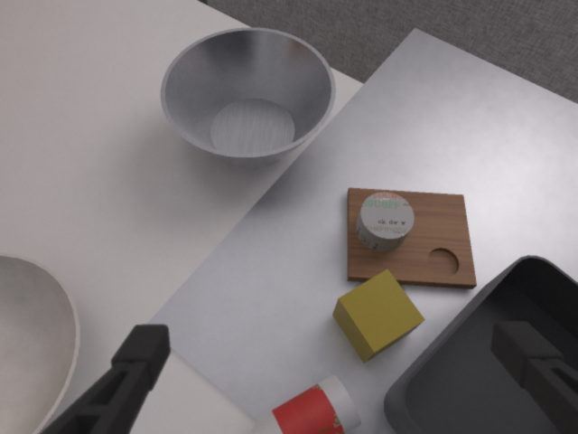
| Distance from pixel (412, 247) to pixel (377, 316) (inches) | 4 inches |
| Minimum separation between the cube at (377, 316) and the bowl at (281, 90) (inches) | 5 inches |
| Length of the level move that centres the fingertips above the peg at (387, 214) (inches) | 7 inches |
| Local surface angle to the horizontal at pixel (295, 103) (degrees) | 62 deg |
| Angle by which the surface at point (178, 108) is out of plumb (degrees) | 27 deg |
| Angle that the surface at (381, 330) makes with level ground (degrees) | 0 deg |
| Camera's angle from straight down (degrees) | 28 deg |
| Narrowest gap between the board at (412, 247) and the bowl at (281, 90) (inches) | 3 inches |
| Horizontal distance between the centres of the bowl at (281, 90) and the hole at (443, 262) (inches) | 10 inches |
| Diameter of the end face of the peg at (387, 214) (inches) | 2 inches |
